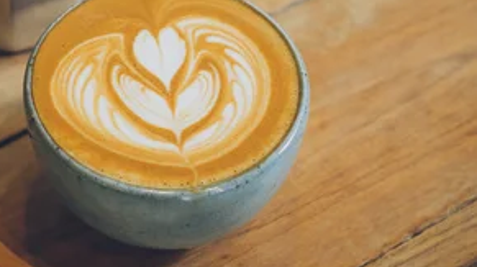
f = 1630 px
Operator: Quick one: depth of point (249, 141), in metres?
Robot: 0.553m
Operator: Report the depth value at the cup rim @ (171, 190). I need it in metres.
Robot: 0.538m
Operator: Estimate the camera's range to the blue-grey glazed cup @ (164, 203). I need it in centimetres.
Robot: 53.8cm
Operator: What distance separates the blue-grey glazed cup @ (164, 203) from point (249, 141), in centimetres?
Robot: 3.8cm
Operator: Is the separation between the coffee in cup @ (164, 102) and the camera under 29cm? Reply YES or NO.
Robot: NO
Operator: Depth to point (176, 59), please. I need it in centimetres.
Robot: 58.2cm
